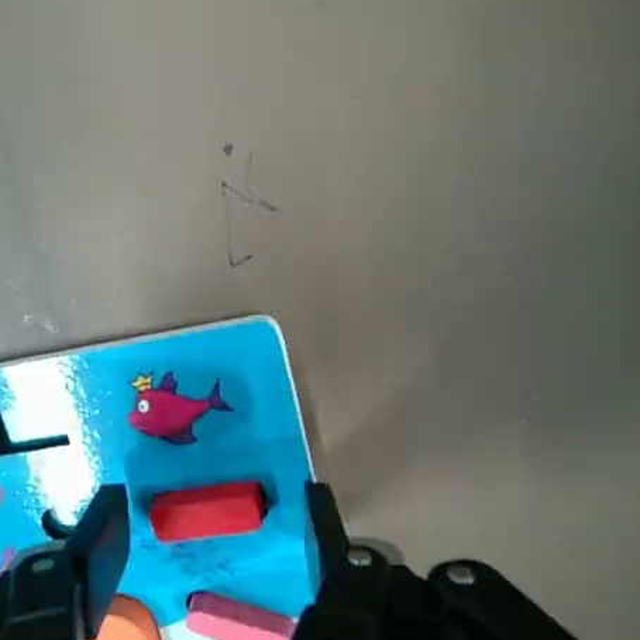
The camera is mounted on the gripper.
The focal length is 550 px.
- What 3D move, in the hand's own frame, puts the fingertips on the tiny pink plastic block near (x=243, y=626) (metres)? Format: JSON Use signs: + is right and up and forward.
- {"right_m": 0.007, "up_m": -0.040, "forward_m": 0.002}
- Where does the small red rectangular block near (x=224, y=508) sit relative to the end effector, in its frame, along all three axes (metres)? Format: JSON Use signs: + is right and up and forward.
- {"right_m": 0.001, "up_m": 0.000, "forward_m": -0.002}
